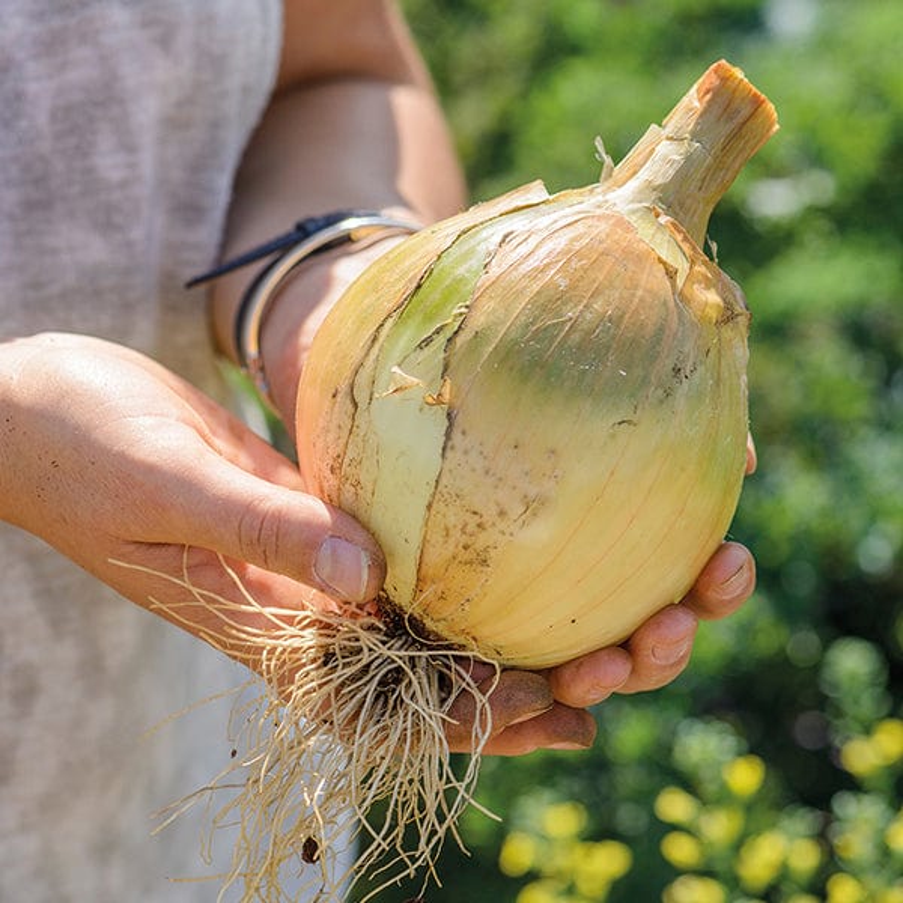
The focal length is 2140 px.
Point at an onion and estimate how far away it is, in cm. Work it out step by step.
Location: (550, 398)
Edge pixels: (419, 632), (726, 63)
Span in pixels = sqrt((726 - 419)^2 + (632 - 63)^2) = 647 px
Real span ≈ 21.0 cm
Depth = focal length * real span / span in pixels = 2140 * 21.0 / 647 = 69.5 cm
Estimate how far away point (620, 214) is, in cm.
71.9
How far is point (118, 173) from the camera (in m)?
0.84
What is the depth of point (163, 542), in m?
0.73
